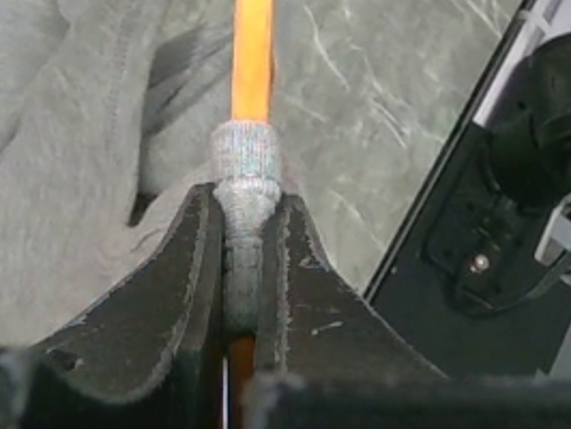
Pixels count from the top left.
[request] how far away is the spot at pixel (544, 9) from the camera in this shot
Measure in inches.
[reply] 27 in.
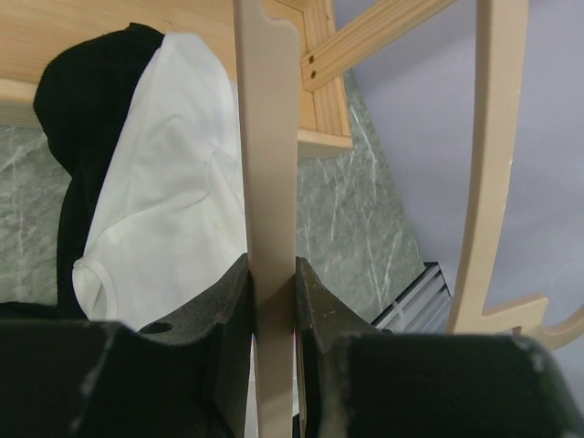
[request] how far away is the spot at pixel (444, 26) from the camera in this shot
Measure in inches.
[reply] 20 in.
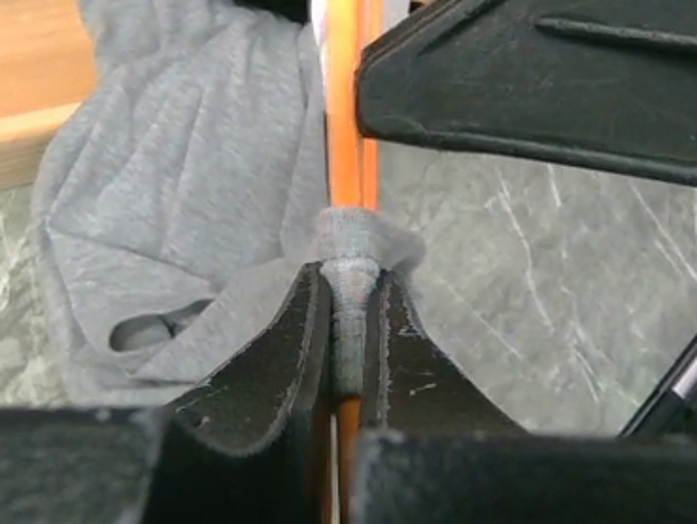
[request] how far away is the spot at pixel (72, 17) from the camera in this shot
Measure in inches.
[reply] 20 in.
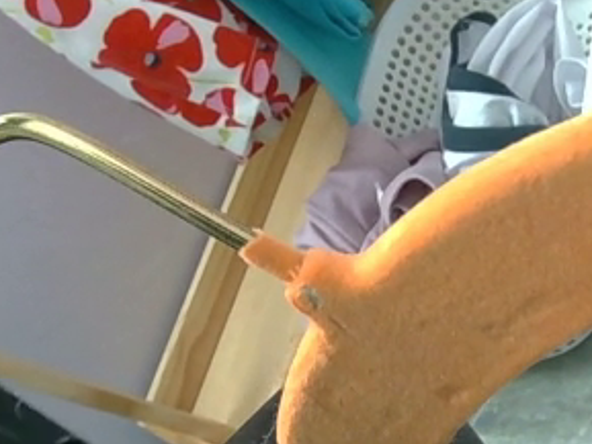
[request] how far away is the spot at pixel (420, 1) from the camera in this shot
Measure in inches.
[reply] 28 in.
